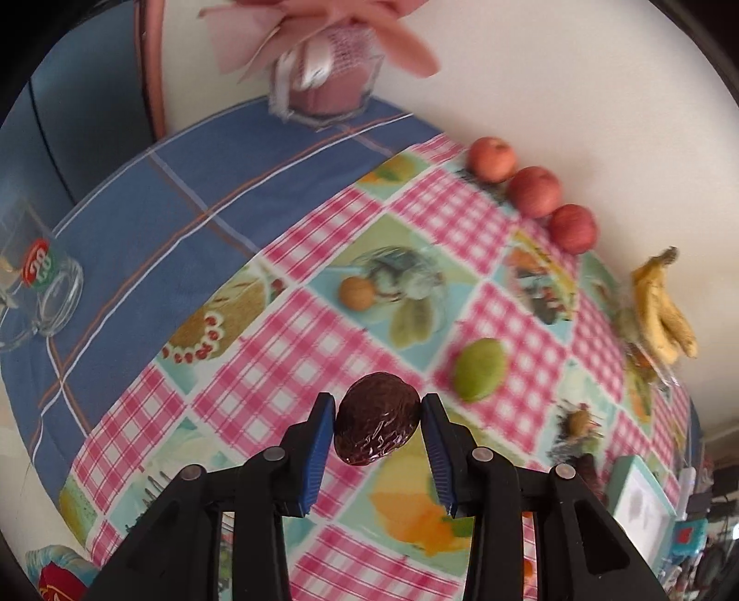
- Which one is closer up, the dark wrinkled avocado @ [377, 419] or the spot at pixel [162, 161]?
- The dark wrinkled avocado @ [377, 419]
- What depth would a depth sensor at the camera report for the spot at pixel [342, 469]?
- Roughly 169 mm
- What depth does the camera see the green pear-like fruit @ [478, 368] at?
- Roughly 189 mm
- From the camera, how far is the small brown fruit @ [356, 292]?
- Roughly 203 mm
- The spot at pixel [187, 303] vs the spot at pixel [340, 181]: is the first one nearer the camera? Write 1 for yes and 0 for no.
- 1
